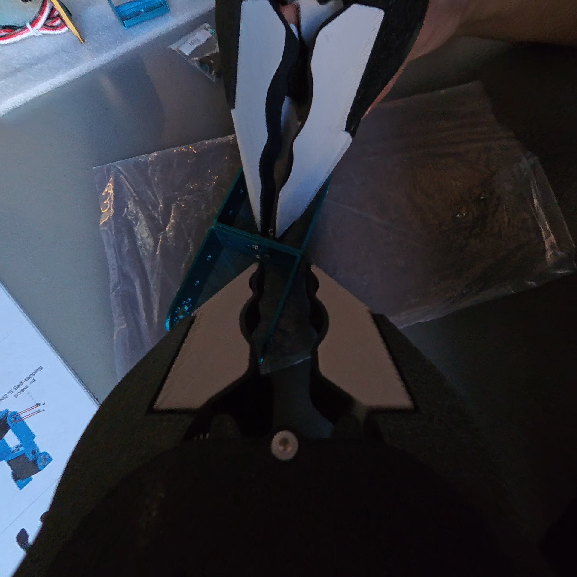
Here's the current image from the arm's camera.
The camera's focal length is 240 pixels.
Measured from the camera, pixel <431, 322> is 15 cm away.
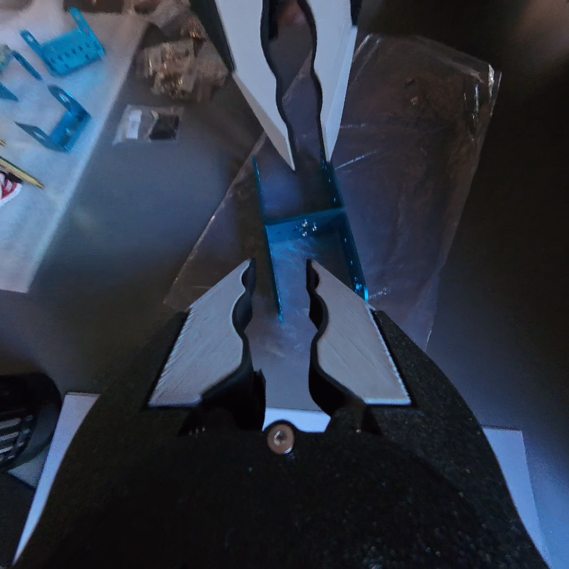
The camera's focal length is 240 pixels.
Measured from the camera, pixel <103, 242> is 19 cm away.
